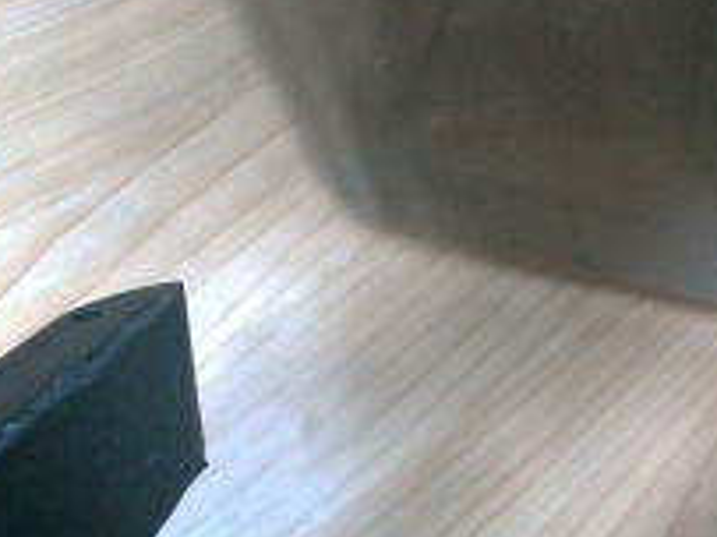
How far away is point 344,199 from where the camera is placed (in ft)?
0.52

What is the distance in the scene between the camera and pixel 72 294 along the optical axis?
15.7 centimetres

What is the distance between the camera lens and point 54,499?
68 mm

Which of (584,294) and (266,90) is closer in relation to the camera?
(584,294)

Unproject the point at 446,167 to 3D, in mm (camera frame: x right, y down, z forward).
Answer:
(19, -21, 160)

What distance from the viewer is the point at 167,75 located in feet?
0.60

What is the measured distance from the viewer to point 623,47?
0.558 feet

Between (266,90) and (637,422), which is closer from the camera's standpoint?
(637,422)

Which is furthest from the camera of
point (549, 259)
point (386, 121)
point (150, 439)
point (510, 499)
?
point (386, 121)

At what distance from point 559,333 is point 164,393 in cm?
7.9

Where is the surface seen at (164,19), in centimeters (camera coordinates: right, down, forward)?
(-4.4, -5.8, 19.3)

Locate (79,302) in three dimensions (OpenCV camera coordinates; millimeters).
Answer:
(-51, 7, 156)

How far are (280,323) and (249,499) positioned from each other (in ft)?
0.11

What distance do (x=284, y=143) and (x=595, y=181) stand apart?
0.217 ft

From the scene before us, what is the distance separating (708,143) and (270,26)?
10.4cm

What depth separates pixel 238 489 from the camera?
0.437ft

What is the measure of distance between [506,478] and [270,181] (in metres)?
0.08

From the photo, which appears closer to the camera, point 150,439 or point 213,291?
point 150,439

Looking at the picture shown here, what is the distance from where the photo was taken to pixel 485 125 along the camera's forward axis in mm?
164

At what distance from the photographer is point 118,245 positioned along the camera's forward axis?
16.2cm

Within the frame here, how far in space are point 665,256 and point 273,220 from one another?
78 mm

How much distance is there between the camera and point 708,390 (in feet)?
0.42

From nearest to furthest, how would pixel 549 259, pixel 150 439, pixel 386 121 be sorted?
pixel 150 439
pixel 549 259
pixel 386 121
